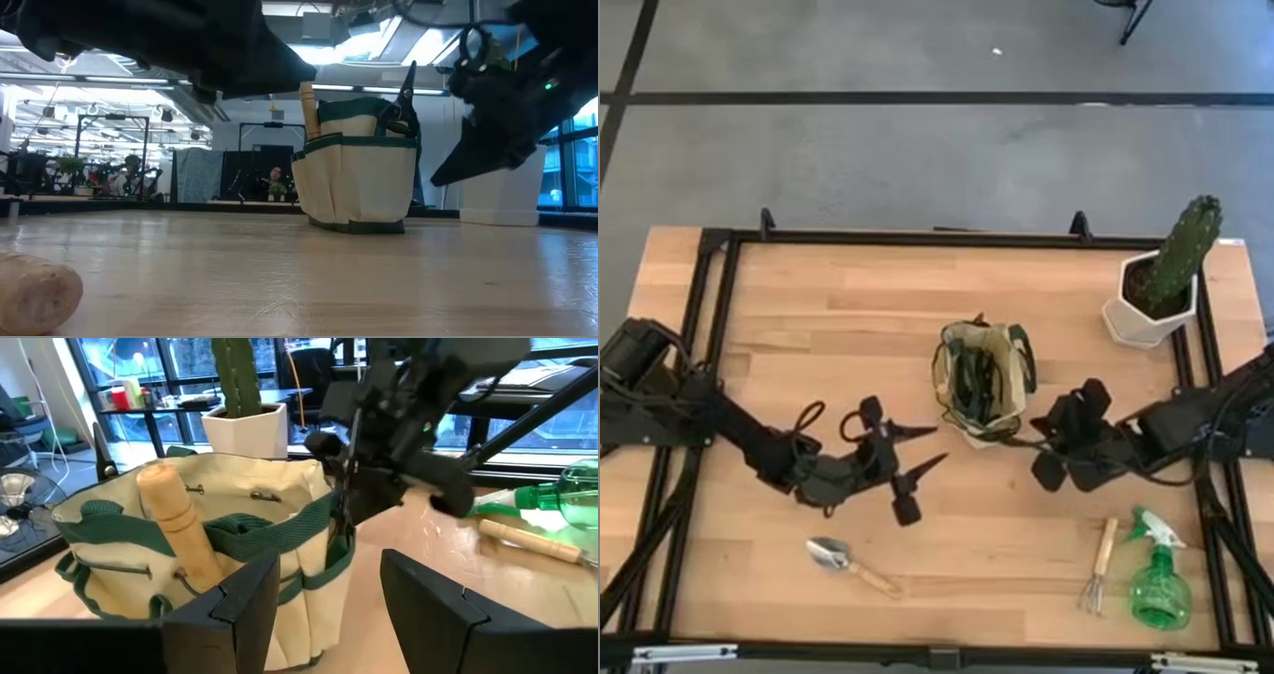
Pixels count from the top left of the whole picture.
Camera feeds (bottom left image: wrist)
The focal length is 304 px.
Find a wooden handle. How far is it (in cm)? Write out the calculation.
Location: (179, 528)
Opposite edges: (163, 535), (199, 517)
Size in the image = √((199 − 163)² + (535 − 517)²) = 40 px
Actual size ≈ 1.8 cm
Distance from the camera = focal length × actual size / size in the image = 304 × 1.8 / 40 = 13.7 cm
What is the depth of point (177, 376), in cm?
366.1
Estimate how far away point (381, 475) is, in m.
0.269
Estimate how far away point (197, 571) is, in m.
0.154
